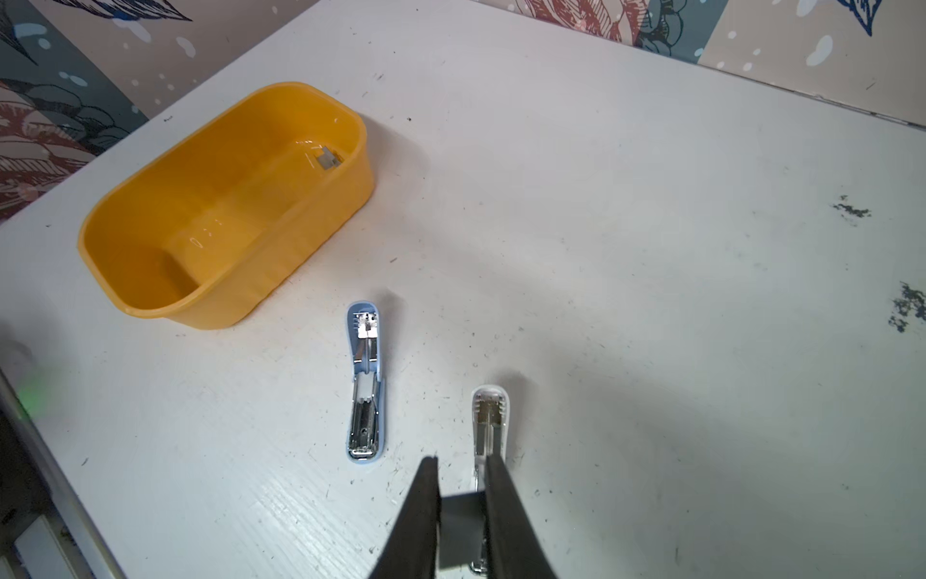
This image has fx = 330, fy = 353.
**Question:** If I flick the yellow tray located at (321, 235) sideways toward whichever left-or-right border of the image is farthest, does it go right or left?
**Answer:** Right.

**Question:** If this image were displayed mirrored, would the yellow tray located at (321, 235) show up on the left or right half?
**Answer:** Right.

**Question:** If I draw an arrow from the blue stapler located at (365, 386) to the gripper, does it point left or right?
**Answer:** Right.

